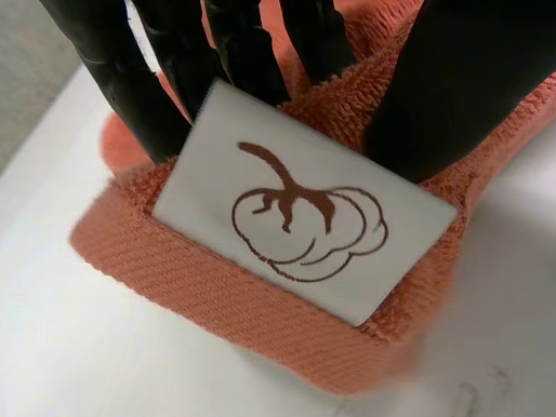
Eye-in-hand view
Depth-wise, which is further back, pixel column 229, row 370 or pixel column 546, row 347?
pixel column 229, row 370
What distance separates pixel column 81, row 183 from pixel column 7, row 241 in mm? Roughly is fine.
approximately 125 mm
dist pixel column 229, row 370 to pixel column 554, row 232 in mm? Roughly is fine.
approximately 131 mm
Which of pixel column 7, row 241 and pixel column 7, row 412 is the camera farther from?
pixel column 7, row 241
am i right that pixel column 554, row 232 is further from camera than pixel column 81, row 183
Write 1 for yes and 0 for no.
0
Is pixel column 480, row 404 less than 300 mm away from where the picture was taken? Write 1 for yes and 0 for no.
1
